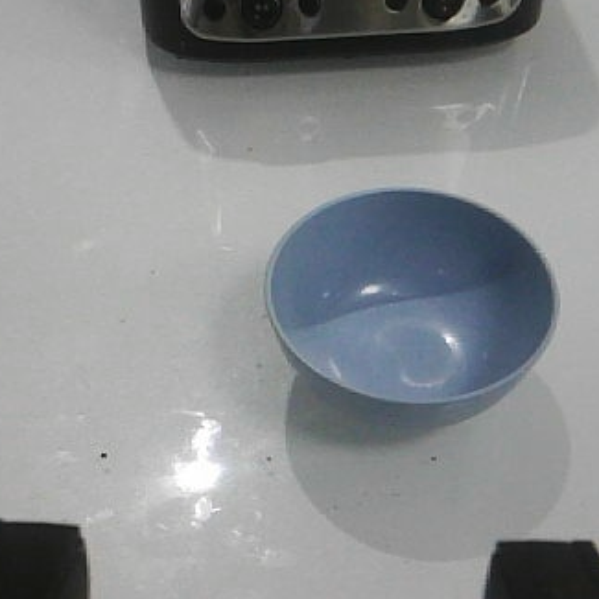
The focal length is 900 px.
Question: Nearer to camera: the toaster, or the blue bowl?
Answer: blue bowl

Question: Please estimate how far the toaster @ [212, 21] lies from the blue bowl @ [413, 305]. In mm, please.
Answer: 246

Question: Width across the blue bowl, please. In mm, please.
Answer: 130

